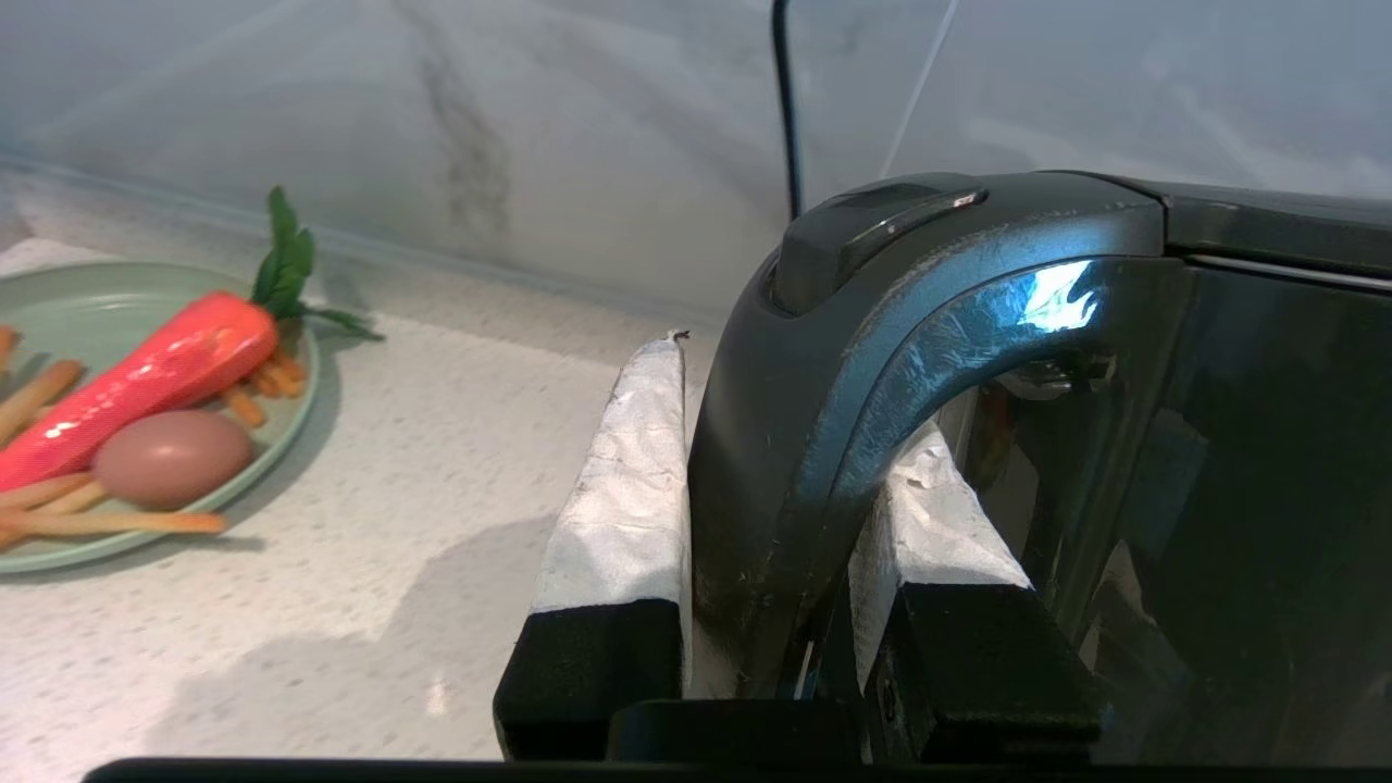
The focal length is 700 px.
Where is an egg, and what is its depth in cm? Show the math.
Position in the image: (171, 458)
Edges: (150, 417), (195, 499)
Span in the image = sqrt((195 - 150)**2 + (499 - 417)**2) = 94 px
Physical span ~ 4.2 cm
Distance from the camera = focal length * physical span / span in the image = 700 * 4.2 / 94 = 31.3 cm
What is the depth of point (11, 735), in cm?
25.7
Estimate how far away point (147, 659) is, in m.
0.285
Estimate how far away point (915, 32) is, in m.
0.348
